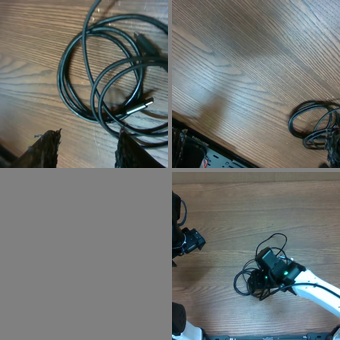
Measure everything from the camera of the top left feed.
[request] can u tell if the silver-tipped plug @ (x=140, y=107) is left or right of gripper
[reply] Right.
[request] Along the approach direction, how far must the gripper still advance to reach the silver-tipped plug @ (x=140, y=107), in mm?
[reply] 55 mm.
